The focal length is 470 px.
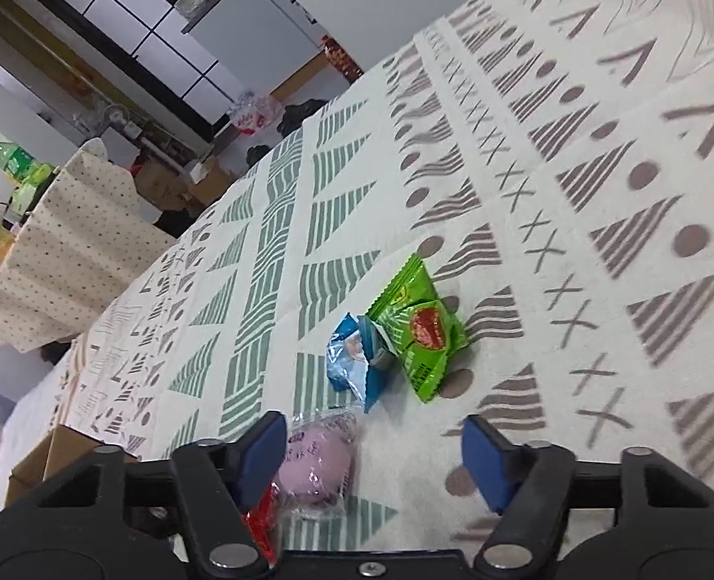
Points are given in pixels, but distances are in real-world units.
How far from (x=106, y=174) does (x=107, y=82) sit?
8.561 ft

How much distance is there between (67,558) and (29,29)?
391.2 centimetres

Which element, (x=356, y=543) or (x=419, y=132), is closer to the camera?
(x=356, y=543)

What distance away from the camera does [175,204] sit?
6.881 ft

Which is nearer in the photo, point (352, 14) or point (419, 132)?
point (419, 132)

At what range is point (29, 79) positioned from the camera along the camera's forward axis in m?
2.500

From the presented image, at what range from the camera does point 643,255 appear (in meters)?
0.167

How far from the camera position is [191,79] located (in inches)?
119.28

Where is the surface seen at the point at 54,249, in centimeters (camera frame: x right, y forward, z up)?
(-68.4, 89.3, 9.9)

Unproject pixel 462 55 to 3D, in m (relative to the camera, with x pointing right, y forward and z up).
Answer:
(0.094, 0.377, 0.213)

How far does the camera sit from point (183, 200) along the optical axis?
214.8 cm

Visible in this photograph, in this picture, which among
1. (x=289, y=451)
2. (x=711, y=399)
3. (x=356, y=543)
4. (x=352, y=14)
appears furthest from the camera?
(x=352, y=14)

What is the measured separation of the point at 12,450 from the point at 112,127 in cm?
259.7

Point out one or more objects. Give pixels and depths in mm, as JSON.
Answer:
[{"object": "dotted cloth", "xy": [65, 248], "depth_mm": 904}, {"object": "red packet", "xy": [262, 523], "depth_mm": 216}, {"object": "purple packet", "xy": [319, 460], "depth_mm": 206}]

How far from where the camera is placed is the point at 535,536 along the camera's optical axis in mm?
58

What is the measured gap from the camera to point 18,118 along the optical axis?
1517 mm

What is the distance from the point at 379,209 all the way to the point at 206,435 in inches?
8.28

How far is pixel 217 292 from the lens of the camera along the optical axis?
1.551ft
